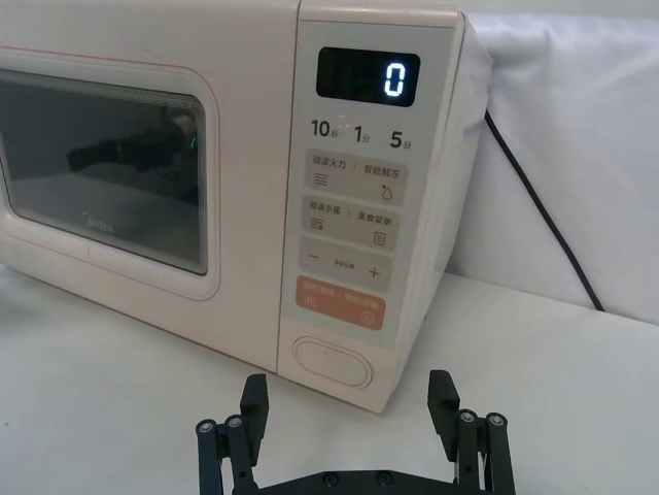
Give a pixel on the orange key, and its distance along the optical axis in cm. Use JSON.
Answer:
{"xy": [340, 301], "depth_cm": 25.0}

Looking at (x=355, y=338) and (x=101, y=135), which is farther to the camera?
(x=101, y=135)

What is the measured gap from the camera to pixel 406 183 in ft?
0.689

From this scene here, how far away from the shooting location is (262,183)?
0.245m

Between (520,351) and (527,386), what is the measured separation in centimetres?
5.2

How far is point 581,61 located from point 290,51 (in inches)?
12.98

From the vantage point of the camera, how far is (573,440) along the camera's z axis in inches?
11.06

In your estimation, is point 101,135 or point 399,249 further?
point 101,135

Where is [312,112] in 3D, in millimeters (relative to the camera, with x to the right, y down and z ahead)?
(-11, -76, 217)

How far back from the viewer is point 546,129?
425 millimetres

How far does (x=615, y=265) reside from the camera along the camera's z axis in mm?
444

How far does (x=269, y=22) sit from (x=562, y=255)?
0.414 m

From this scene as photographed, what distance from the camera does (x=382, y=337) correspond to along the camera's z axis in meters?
0.247

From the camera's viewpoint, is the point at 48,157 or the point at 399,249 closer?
the point at 399,249

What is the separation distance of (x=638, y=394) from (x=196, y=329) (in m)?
0.367

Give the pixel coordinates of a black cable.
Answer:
(541, 211)

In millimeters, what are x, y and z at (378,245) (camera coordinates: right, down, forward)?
(25, -5, 228)

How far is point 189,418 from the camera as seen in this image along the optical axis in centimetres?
26.8

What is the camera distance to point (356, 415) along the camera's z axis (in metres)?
0.286
